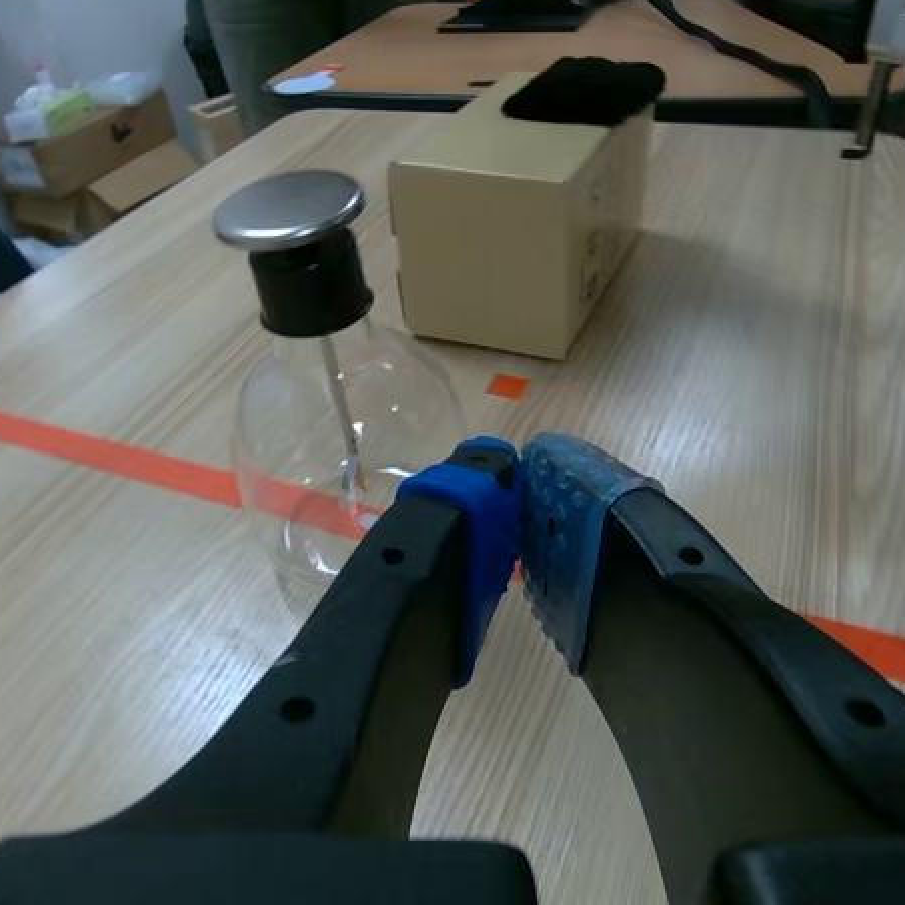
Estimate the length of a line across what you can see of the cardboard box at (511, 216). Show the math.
Physical span ≈ 12.3 cm
Edges: (488, 345), (528, 122)
Span in pixels = sqrt((528 - 488)^2 + (345 - 122)^2) = 227 px
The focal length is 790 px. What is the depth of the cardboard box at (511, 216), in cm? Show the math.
Distance = focal length * physical span / span in pixels = 790 * 12.3 / 227 = 42.8 cm
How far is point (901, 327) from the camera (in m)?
0.43
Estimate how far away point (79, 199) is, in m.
2.08
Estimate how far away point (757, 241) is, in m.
0.52
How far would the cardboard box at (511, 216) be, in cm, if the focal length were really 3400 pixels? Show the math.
Distance = focal length * physical span / span in pixels = 3400 * 12.3 / 227 = 184.2 cm
